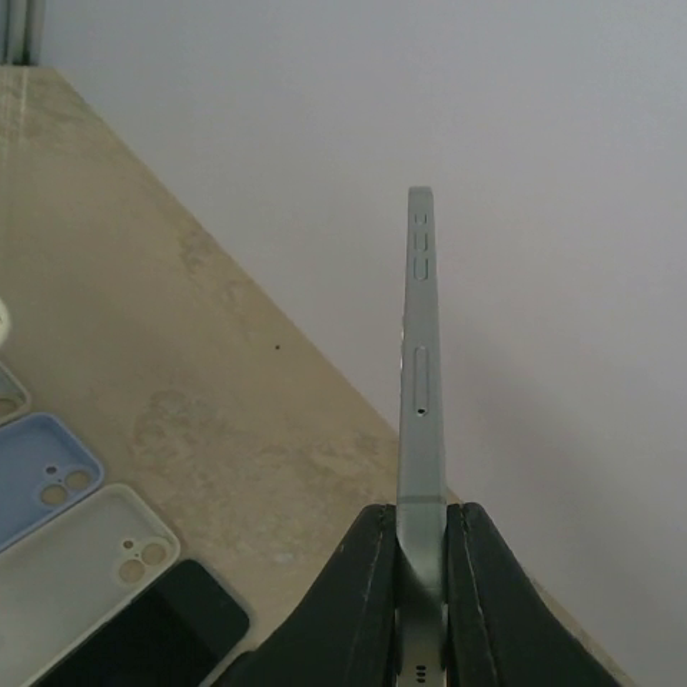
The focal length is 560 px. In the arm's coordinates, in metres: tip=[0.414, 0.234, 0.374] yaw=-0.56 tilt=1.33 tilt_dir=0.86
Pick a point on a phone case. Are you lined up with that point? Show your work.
Phone case: at (65, 580)
Going straight down, the gripper lands at: (423, 535)
Error right in the image: about -0.061 m
Error up in the image: about 0.112 m (measured parallel to the ground, though from here the point appears below the landing spot)
Image right, in the arm's axes = (cos(yaw), sin(yaw)) = (cos(-0.56), sin(-0.56)) = (0.847, -0.531)
Image up, in the arm's axes = (-sin(yaw), cos(yaw)) = (0.531, 0.847)
Move = error right * image right + error up * image up = -0.061 * (0.847, -0.531) + 0.112 * (0.531, 0.847) = (0.008, 0.127) m
Goal = tip + move = (0.414, 0.234) + (0.008, 0.127) = (0.422, 0.361) m
Length of the move = sqrt(0.008^2 + 0.127^2) = 0.127 m
Lined up (within 0.02 m)? 0.127 >= 0.02, so no
